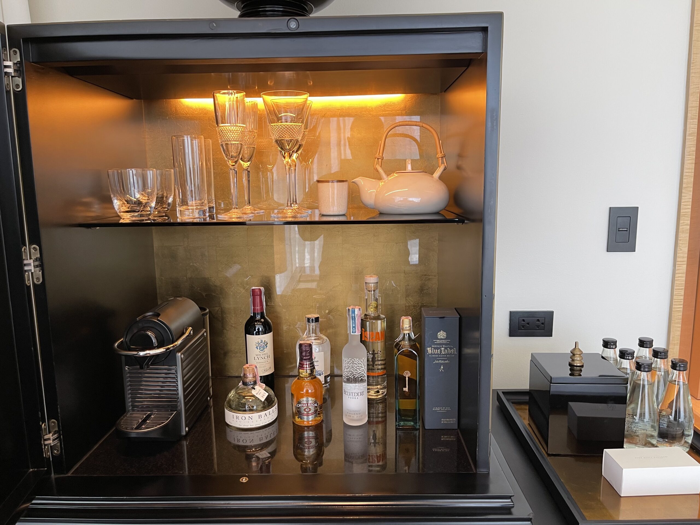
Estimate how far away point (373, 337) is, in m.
1.274
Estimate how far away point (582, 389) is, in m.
1.093
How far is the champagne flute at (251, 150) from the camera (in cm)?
122.9
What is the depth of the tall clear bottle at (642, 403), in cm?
110.9
